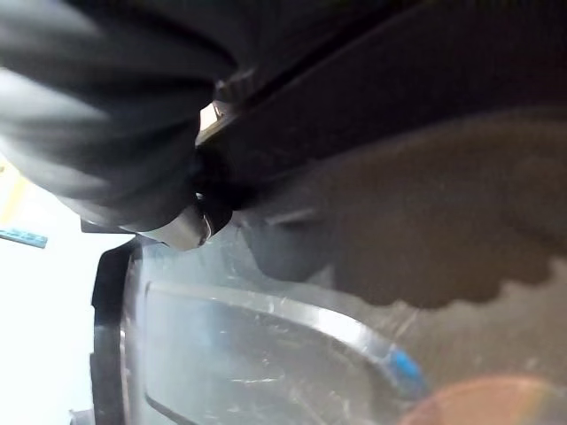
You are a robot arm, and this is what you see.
Which one's nearer, the spot at pixel [383, 384] or the spot at pixel [540, 66]?
Answer: spot at pixel [540, 66]
Estimate the camera's range to the spot at pixel [363, 294]. Answer in centimeters. Just the number.
Answer: 8.8
depth of the spot at pixel [433, 197]
Answer in centimeters. Just the number.
Answer: 8.2
Quick one: depth of the spot at pixel [185, 224]? Answer in centimeters. Just the number.
Answer: 9.9
In the actual world, the spot at pixel [278, 406] is how far from the spot at pixel [363, 294]? Answer in centimeters. Just the number.
Answer: 6.1
Distance of the spot at pixel [409, 294] from the lens? Answer in centimeters. Just the number.
Answer: 7.9
How far is the spot at pixel [278, 406] from me, looking through this camera? Answer in centimeters. Just the number.
Answer: 11.1
